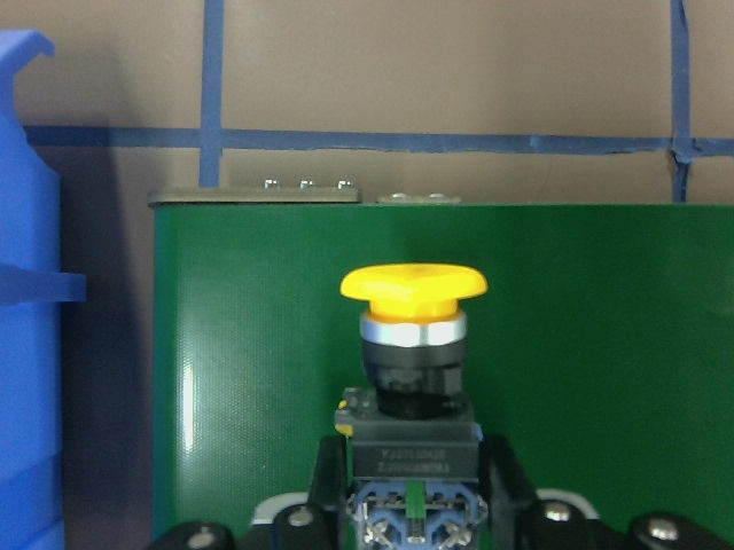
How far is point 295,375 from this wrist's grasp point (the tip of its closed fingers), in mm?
57

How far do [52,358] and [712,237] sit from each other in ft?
0.936

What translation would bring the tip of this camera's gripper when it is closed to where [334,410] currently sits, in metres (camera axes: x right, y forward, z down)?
(-0.026, 0.034, -0.008)

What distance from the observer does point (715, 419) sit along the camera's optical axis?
0.657 feet

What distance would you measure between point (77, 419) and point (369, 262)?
0.561 ft

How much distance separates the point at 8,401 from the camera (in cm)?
20.8

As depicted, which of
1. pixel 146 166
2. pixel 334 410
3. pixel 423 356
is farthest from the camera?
pixel 146 166

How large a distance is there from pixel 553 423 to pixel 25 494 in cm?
21.6

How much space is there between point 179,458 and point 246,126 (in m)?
0.161

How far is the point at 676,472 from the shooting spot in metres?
0.197

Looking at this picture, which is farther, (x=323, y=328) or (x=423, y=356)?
(x=323, y=328)

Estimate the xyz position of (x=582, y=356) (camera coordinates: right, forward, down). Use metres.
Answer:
(0.079, 0.199, 0.030)

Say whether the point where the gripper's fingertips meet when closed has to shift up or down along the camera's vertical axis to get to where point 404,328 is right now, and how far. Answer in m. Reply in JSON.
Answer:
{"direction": "up", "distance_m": 0.044}

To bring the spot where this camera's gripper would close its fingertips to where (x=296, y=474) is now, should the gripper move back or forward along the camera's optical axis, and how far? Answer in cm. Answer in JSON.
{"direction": "forward", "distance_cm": 3.2}

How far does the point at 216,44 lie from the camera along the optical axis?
26.9 centimetres

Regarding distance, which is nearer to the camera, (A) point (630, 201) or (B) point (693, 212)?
(B) point (693, 212)

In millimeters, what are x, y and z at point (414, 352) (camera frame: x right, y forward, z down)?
(12, 144, 20)

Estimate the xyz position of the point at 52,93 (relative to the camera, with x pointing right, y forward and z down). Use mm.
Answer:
(-158, 264, -92)

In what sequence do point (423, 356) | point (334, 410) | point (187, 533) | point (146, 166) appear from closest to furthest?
point (187, 533) → point (423, 356) → point (334, 410) → point (146, 166)

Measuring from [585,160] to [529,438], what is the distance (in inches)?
5.99

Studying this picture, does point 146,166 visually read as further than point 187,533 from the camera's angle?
Yes

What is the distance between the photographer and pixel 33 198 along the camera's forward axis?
0.232 metres

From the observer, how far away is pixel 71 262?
26.1 cm

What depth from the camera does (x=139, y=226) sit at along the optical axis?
26.3 cm

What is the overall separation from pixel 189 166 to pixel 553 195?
18.5 cm

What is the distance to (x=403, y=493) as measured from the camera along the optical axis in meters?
0.143

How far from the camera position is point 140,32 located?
26.8 cm
